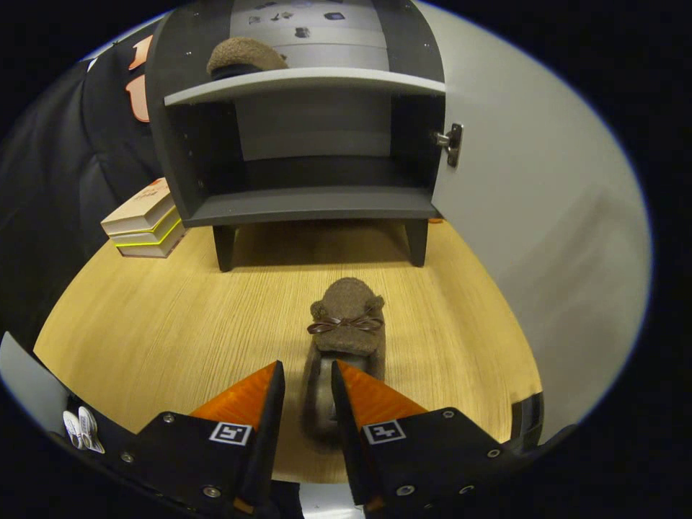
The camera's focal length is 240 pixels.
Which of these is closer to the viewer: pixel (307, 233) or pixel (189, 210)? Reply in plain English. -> pixel (189, 210)
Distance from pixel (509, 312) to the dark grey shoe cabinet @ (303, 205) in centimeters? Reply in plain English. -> Roughly 35.5 cm in a straight line.
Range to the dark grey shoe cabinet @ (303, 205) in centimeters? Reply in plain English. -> The camera is 26.7 cm from the dark grey shoe cabinet @ (303, 205).
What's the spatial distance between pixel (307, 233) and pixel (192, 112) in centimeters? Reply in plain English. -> 29.7 cm or so.
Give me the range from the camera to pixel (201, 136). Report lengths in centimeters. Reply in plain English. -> Pixel (201, 136) sits about 25.0 cm away.
